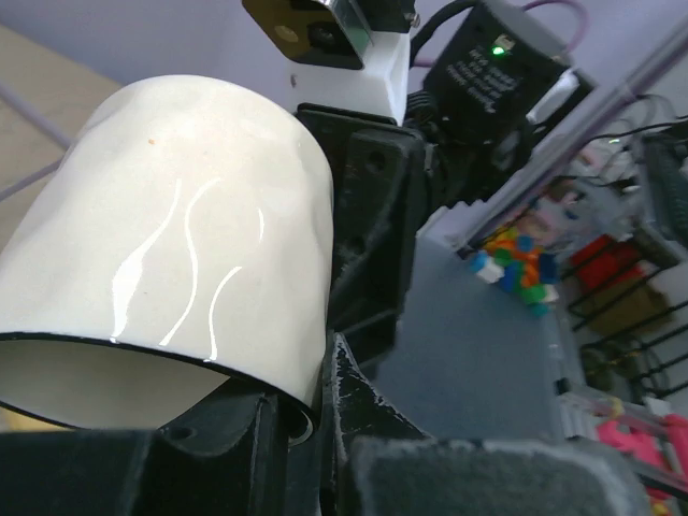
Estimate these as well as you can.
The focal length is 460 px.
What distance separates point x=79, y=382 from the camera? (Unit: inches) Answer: About 5.2 in
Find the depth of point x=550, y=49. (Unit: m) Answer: About 0.213 m
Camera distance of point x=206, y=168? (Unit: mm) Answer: About 112 mm
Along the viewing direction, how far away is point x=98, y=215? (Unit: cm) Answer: About 9.9 cm
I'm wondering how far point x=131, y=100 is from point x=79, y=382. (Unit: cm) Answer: About 8.3 cm
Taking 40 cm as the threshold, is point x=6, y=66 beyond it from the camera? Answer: Yes
